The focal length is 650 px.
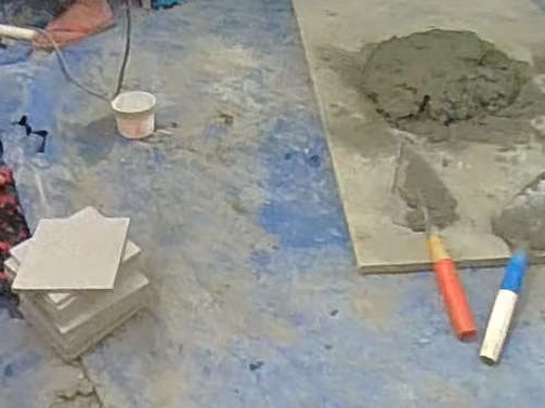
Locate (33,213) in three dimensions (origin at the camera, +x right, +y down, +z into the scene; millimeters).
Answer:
(-442, 18, 1174)

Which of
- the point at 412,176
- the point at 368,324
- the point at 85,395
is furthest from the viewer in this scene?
the point at 412,176

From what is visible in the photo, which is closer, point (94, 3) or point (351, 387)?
point (351, 387)

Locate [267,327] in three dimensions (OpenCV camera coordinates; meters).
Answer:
(-0.010, 0.192, 1.031)

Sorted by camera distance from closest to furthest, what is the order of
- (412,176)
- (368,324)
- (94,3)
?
(368,324)
(412,176)
(94,3)

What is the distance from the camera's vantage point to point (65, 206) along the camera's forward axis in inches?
47.76

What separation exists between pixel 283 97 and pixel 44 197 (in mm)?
603

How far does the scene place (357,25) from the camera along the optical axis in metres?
1.700

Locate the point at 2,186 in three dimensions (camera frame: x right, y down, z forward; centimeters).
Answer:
(-51.4, -3.3, 120.3)

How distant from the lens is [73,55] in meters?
1.677

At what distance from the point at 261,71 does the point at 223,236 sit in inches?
22.65

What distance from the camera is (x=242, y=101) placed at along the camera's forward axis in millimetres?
1523

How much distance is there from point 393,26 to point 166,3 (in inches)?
26.88

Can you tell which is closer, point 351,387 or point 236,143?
point 351,387

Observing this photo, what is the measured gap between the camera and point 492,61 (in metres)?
1.476

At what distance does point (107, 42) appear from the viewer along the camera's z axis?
69.45 inches

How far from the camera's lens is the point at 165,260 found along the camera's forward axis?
1.140 meters

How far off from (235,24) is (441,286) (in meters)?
1.062

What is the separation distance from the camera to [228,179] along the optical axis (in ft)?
4.278

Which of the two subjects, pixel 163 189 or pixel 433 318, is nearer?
pixel 433 318

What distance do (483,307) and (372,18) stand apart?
91.5 cm

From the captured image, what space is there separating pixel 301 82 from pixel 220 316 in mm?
710

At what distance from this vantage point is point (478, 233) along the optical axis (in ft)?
3.766
